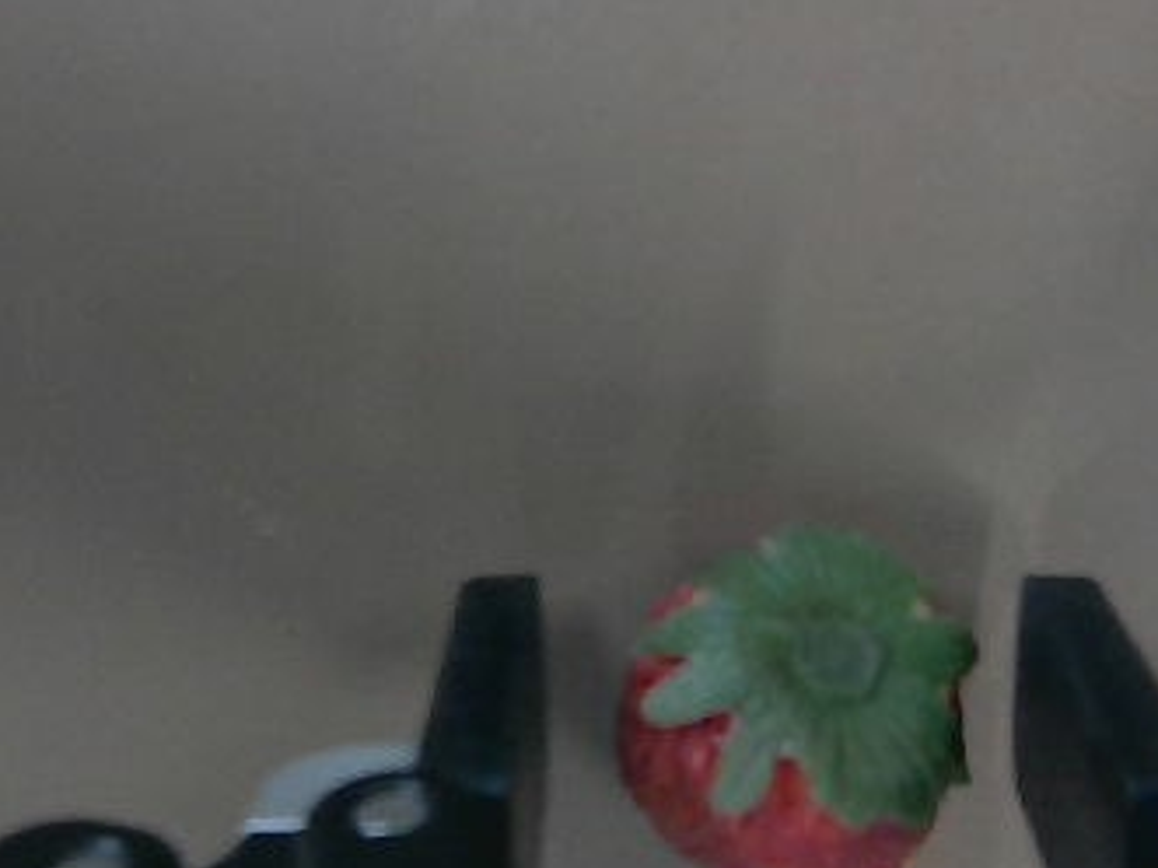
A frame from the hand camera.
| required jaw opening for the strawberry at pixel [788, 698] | 29 millimeters. |
